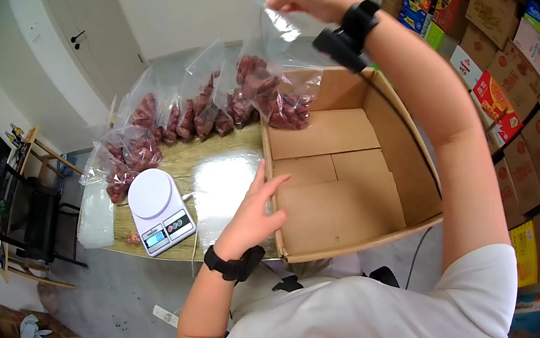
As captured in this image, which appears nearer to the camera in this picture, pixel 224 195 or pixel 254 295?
pixel 224 195

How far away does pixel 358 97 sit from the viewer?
0.57 meters

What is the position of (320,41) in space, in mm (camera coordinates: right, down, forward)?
(65, -161, 224)

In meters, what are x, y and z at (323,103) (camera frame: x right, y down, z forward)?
(0.157, -0.189, 0.576)

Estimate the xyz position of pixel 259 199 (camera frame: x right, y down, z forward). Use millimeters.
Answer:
(-15, 44, 306)

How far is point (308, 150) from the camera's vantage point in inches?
21.24

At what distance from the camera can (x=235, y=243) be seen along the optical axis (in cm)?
27.6

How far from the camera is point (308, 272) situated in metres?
0.58

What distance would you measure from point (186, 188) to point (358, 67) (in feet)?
1.56

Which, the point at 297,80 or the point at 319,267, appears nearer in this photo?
the point at 297,80

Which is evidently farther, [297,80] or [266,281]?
[266,281]

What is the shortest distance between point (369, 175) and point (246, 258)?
0.37 m

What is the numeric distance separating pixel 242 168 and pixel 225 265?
27.2cm

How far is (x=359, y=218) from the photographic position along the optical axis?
1.472 ft

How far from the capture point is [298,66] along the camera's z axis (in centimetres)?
47.1

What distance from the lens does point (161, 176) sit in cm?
49.6

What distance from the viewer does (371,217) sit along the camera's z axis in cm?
44.7

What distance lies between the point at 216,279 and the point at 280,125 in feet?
1.35

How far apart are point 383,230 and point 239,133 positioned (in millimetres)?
461

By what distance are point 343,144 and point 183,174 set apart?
0.44 meters

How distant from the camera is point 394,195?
464 mm
